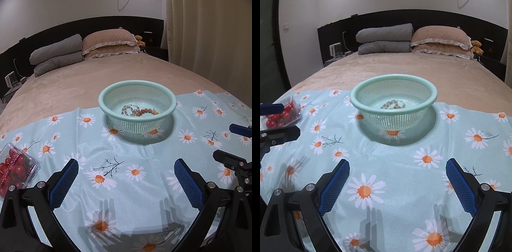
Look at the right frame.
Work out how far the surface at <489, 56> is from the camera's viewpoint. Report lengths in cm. 114.0 cm
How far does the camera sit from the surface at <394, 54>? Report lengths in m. 1.138 m
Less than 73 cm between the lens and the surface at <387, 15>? No
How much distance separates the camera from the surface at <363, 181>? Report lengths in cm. 20.6 cm
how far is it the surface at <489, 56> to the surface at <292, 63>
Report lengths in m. 2.812 m
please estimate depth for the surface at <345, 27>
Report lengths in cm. 152.5 cm
